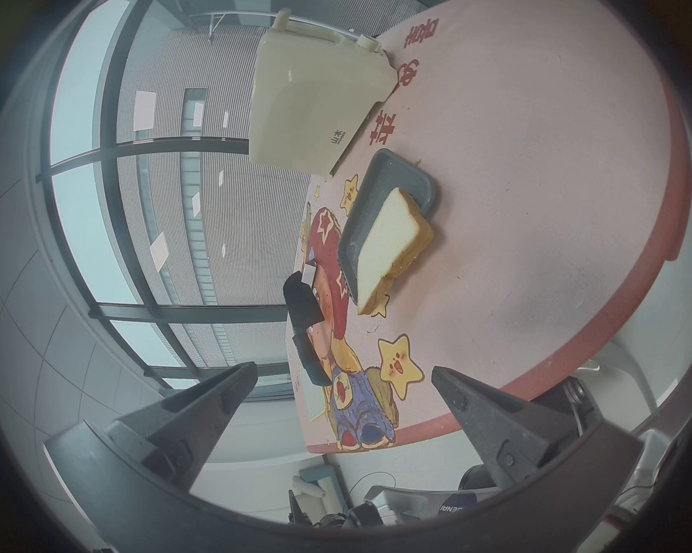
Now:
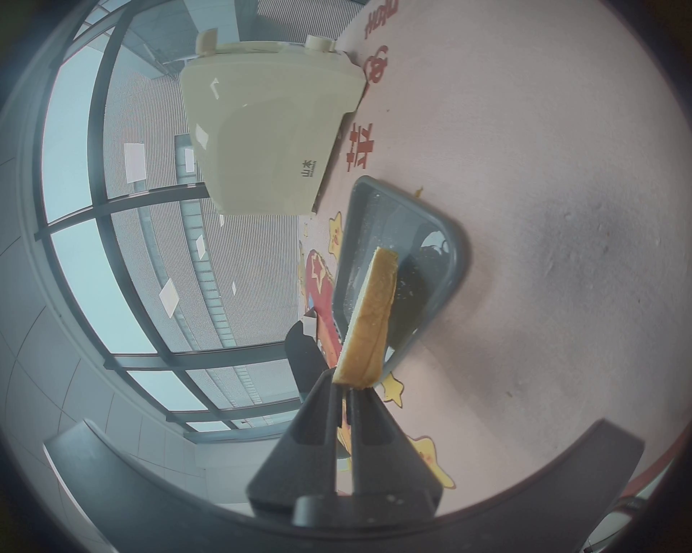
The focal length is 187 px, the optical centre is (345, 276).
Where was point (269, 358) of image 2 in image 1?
[247, 319]
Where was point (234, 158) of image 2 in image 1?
[282, 116]
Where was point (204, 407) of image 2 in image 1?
[182, 364]
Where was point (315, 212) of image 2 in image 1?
[332, 175]
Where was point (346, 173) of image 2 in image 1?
[368, 146]
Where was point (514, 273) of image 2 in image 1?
[463, 206]
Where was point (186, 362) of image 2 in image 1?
[170, 315]
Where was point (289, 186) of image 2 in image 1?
[318, 148]
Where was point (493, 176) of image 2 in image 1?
[460, 157]
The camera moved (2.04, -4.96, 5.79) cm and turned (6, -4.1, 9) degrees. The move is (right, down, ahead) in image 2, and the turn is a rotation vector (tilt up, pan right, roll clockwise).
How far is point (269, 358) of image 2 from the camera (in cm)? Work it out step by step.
Same point in image 1: (247, 319)
Lens distortion: too large to triangulate
Depth by eye ≈ 163.0 cm
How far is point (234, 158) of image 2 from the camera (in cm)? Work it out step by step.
Same point in image 1: (282, 116)
Lens distortion: too large to triangulate
Depth by eye ≈ 16.2 cm
